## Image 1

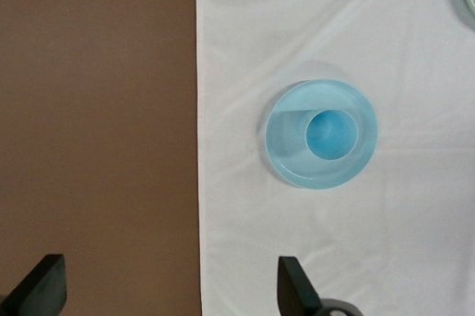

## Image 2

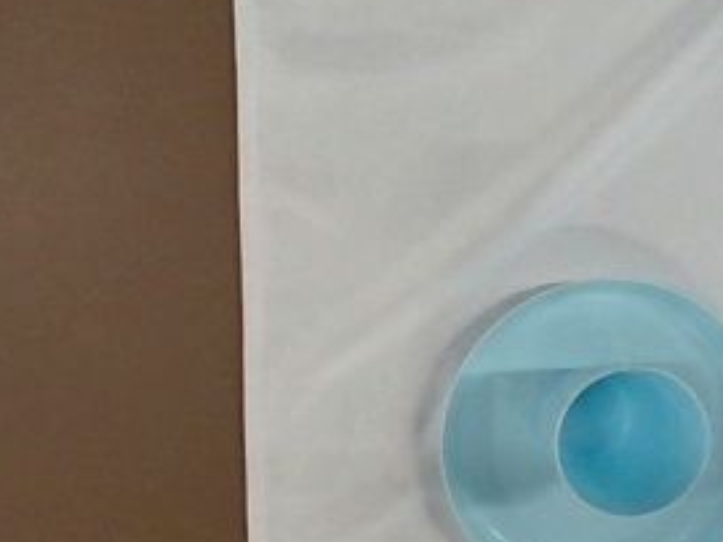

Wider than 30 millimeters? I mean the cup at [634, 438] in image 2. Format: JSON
{"estimate": true}
